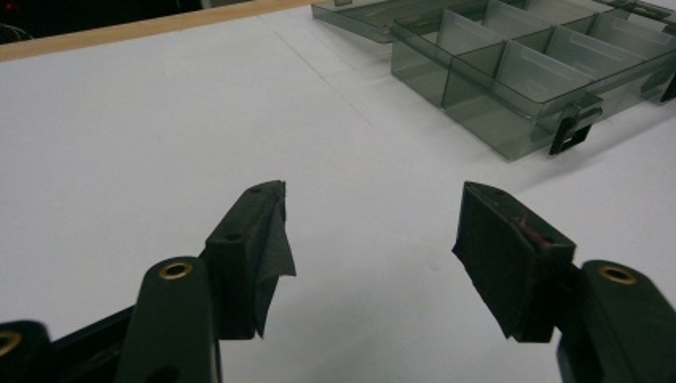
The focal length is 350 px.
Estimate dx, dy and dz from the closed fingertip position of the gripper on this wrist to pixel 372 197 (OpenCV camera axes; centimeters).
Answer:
(0.9, -0.5, 7.6)

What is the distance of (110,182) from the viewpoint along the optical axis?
19.7 cm

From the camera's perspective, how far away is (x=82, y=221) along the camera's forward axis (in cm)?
17.8

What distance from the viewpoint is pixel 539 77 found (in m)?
0.22

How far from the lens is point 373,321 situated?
142 mm

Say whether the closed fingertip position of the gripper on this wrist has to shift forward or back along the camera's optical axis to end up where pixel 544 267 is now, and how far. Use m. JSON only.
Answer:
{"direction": "back", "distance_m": 0.045}

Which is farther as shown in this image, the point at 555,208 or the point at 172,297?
the point at 555,208

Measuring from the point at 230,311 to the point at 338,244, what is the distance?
0.320ft

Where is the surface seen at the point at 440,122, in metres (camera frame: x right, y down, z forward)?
(0.070, -0.048, 0.236)

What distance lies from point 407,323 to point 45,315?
151 millimetres

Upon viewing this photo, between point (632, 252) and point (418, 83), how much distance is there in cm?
16.3

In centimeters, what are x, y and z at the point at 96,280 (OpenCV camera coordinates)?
(-10.9, 4.0, 15.5)

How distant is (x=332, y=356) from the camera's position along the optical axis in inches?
5.22

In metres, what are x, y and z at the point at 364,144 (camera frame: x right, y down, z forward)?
(0.016, -0.030, 0.220)

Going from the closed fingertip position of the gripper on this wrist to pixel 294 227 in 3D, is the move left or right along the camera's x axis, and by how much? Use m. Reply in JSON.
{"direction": "left", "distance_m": 0.032}

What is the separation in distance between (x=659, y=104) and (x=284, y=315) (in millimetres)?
303

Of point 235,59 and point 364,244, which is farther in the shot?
point 235,59

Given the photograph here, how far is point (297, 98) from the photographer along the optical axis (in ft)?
0.84

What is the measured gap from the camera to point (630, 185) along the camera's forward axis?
0.20 metres

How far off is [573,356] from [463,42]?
0.25m

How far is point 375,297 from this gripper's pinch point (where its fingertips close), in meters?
0.05

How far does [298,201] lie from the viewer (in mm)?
187

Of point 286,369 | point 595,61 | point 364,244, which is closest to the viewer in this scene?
point 286,369

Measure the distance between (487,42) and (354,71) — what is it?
0.10 m

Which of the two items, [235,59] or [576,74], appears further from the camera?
[235,59]

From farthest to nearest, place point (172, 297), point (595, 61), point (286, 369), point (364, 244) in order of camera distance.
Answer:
point (595, 61)
point (364, 244)
point (286, 369)
point (172, 297)

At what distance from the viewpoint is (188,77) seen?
27.7cm
